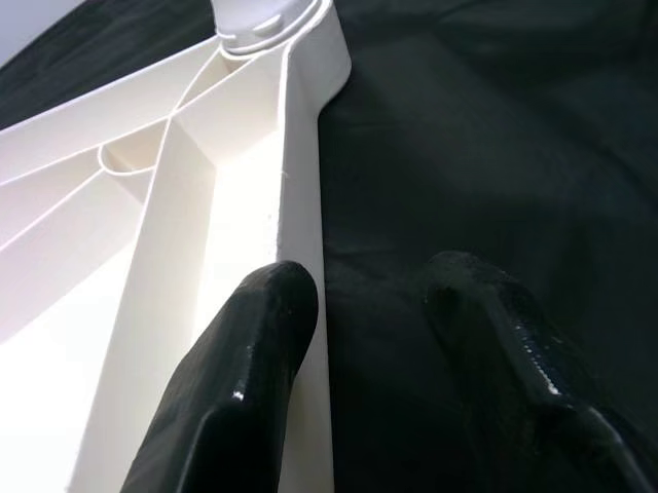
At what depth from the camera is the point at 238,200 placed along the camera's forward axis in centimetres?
20.0

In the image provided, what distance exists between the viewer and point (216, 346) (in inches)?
2.50

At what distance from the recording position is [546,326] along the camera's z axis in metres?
0.06

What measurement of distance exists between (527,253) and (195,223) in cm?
13.7

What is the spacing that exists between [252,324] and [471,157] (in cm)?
12.5

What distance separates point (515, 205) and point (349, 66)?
11.6cm

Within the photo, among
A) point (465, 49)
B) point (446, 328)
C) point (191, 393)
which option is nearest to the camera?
point (191, 393)

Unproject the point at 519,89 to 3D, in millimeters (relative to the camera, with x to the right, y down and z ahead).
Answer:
(77, -65, 173)

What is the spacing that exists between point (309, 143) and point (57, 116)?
0.16 meters

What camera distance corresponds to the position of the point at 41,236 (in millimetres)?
201

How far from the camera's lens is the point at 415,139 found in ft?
0.59

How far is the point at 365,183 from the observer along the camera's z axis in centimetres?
17.3

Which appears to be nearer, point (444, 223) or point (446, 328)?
point (446, 328)

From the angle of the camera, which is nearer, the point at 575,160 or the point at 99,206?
the point at 575,160

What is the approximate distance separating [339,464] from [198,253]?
0.11 metres

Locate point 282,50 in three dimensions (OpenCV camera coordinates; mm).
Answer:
(-22, -87, 186)

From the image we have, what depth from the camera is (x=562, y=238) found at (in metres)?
0.13

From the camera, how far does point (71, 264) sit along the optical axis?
8.17 inches

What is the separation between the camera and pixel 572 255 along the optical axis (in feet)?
0.41

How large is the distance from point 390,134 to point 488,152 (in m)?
0.04

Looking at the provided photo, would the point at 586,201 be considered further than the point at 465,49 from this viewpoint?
No

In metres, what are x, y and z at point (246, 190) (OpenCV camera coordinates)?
(-0.042, -0.027, 0.203)

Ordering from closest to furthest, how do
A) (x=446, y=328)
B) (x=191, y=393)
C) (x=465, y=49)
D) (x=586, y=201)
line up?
(x=191, y=393) < (x=446, y=328) < (x=586, y=201) < (x=465, y=49)
